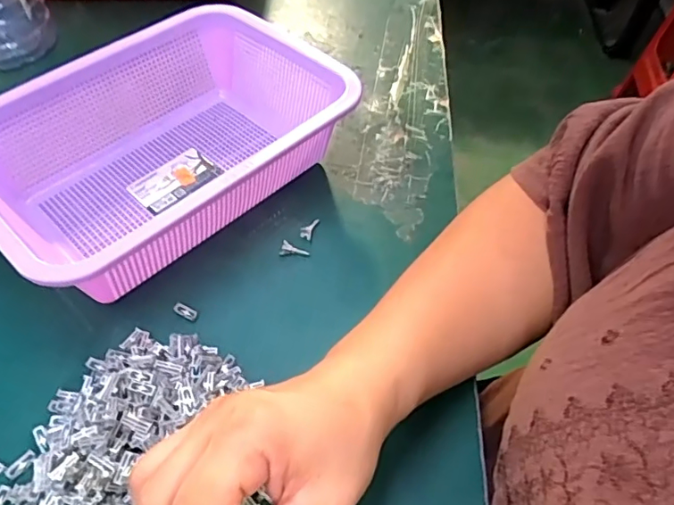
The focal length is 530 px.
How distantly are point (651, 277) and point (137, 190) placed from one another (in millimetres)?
350

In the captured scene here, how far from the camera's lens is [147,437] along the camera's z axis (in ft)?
0.925

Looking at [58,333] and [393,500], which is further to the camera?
[58,333]

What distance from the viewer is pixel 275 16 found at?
1.925 ft

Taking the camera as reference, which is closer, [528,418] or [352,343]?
[528,418]

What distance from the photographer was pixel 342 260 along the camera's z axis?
383mm

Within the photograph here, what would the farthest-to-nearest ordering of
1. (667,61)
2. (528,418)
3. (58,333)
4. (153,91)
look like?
(667,61) → (153,91) → (58,333) → (528,418)

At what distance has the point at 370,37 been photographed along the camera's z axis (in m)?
0.561

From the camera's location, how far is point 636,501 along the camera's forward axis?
0.590 ft

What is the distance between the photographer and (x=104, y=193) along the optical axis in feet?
1.391

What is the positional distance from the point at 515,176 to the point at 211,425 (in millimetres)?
238

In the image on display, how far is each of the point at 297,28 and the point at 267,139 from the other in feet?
0.618

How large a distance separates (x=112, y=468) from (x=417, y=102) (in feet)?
1.281

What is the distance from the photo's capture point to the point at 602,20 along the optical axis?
2069 millimetres

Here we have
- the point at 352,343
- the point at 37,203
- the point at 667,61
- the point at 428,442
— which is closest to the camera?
the point at 352,343

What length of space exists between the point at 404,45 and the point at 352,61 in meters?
0.062

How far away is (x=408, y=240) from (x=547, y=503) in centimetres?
22.0

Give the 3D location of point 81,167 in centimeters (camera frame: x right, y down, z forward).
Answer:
(-21.2, -7.1, 42.7)

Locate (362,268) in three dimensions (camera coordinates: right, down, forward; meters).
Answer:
(0.018, 0.011, 0.379)

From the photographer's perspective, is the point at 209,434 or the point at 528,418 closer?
the point at 209,434

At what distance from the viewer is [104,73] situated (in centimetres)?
43.1

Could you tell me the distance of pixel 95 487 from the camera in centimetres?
26.4

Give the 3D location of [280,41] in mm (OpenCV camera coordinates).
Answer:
(-46, -169, 421)
